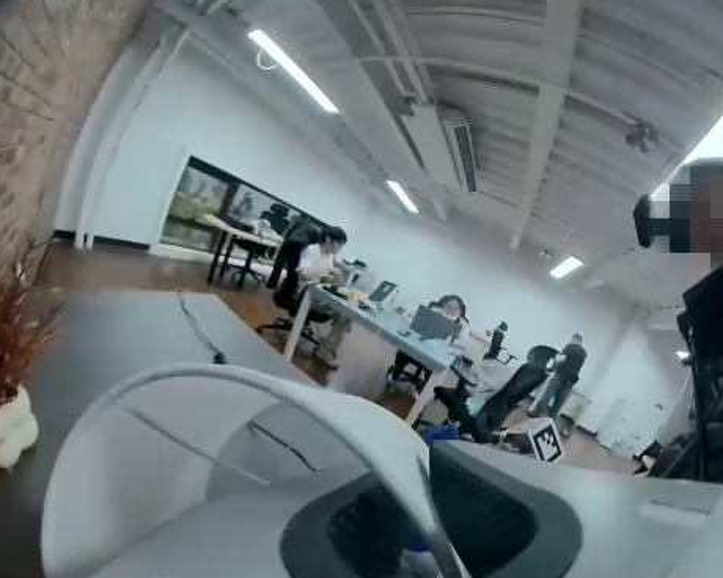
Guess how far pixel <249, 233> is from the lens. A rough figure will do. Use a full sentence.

Pixel <249, 233> is at a depth of 2.97 m.

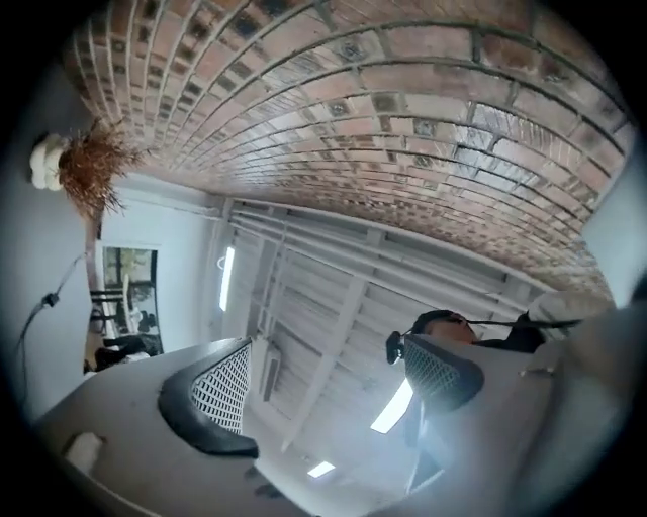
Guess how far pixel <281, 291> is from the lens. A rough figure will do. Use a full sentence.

Pixel <281, 291> is at a depth of 2.54 m.

